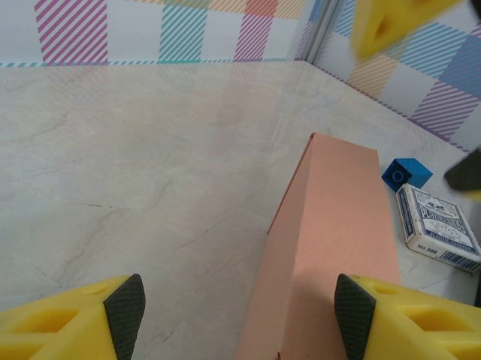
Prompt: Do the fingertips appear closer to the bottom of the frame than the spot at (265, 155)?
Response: yes

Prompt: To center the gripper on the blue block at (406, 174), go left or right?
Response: right

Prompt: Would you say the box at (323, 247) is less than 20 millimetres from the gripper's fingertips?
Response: no

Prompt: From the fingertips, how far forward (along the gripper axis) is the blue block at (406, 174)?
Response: 9.8 inches

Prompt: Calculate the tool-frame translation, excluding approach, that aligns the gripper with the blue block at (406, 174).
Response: right: 8.0 inches / down: 2.9 inches

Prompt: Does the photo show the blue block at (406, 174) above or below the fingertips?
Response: above

